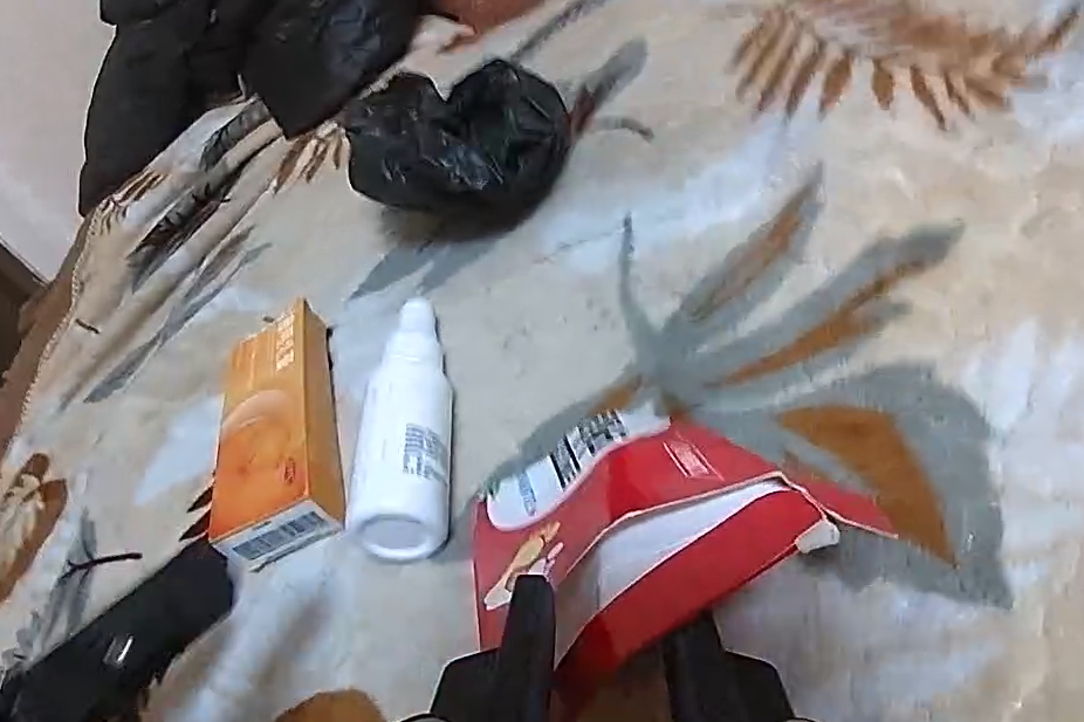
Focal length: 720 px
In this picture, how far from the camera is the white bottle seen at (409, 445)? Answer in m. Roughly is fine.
I'd estimate 0.21m.
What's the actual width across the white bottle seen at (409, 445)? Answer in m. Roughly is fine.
It's about 0.03m across.
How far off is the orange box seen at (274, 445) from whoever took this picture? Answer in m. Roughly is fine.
The orange box seen at (274, 445) sits about 0.23m away.
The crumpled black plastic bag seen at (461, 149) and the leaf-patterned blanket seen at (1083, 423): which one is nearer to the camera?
It looks like the leaf-patterned blanket is nearer.
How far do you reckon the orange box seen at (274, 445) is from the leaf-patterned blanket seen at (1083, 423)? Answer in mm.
That's roughly 243mm.
